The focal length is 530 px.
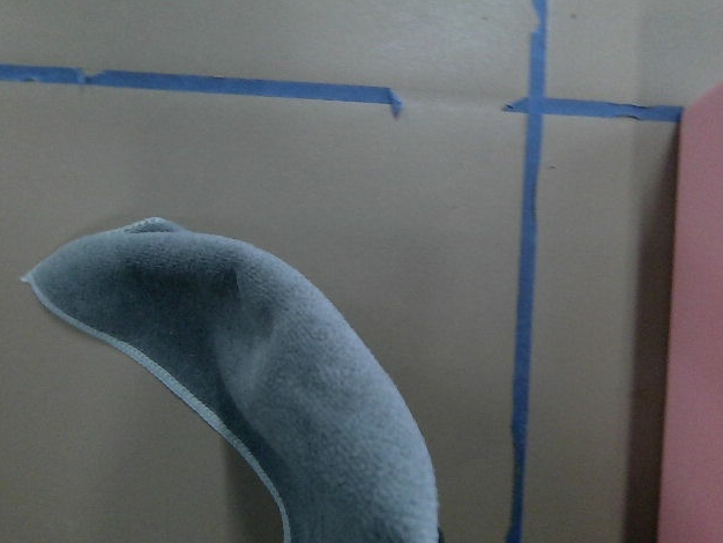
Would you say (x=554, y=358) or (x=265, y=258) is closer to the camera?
(x=265, y=258)

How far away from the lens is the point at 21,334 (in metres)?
0.306

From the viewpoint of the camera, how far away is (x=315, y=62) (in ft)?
1.045

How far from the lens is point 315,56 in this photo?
31.9cm

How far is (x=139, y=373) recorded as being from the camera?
0.307 metres

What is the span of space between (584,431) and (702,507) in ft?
0.219

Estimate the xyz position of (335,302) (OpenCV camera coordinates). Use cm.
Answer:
(-1.5, 1.8, 31.3)

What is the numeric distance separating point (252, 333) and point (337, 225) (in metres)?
0.084

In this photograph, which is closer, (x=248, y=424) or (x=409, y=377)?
(x=248, y=424)

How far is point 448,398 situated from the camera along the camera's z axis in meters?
0.313

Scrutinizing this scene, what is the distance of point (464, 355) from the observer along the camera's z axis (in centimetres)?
31.5

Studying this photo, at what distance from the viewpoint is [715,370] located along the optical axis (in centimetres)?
26.9

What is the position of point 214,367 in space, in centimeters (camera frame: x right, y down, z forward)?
(-7.9, 5.2, 28.6)

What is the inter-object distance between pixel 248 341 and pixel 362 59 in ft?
0.587

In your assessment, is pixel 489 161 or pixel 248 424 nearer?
pixel 248 424

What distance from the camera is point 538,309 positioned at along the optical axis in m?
0.317

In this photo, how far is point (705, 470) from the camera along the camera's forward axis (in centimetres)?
27.0

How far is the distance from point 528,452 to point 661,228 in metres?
0.156

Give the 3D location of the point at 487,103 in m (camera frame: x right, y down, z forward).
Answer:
(0.076, -0.101, 0.321)

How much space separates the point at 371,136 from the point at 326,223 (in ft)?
0.192

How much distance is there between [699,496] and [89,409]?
1.094 ft
